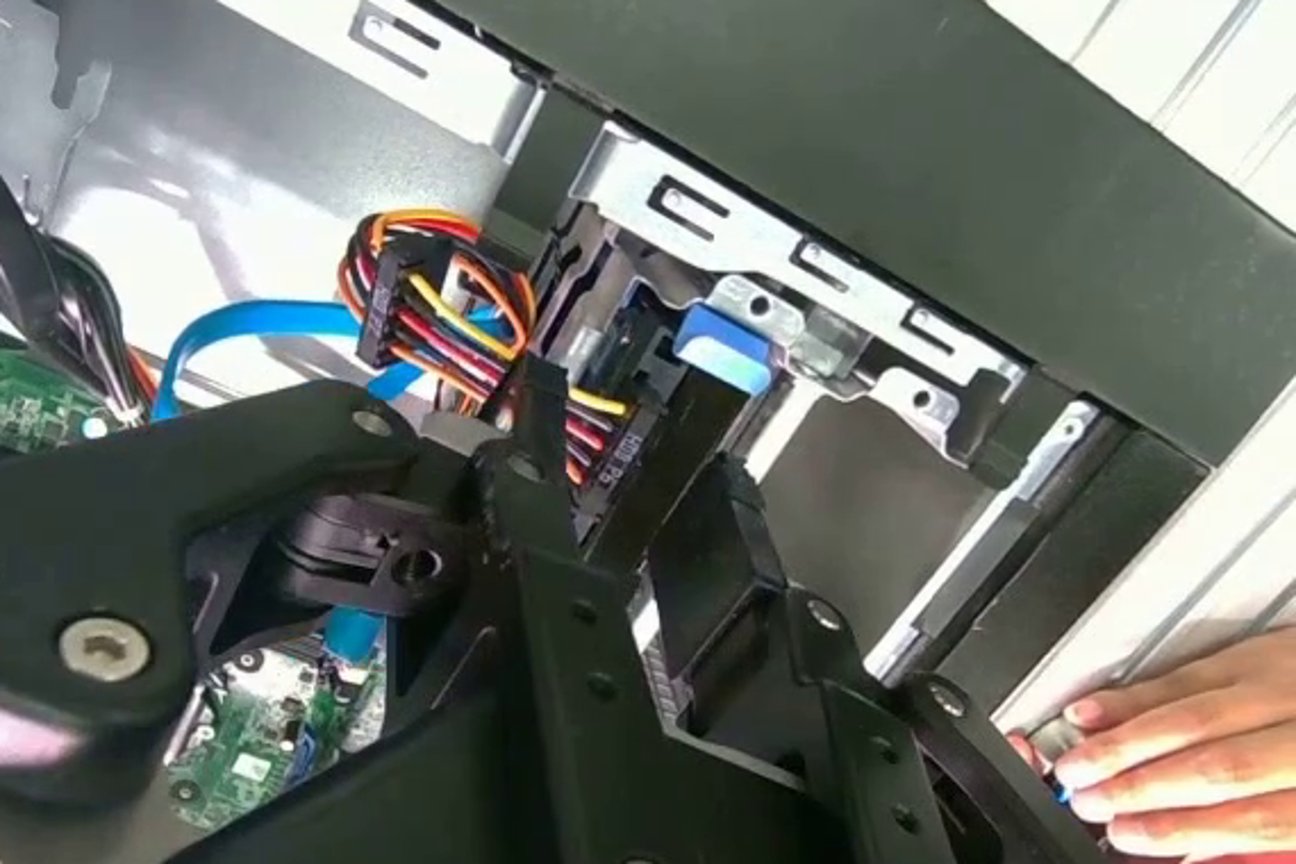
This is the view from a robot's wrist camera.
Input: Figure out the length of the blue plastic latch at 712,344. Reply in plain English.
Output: The maximum extent of the blue plastic latch at 712,344 is roughly 17 mm.
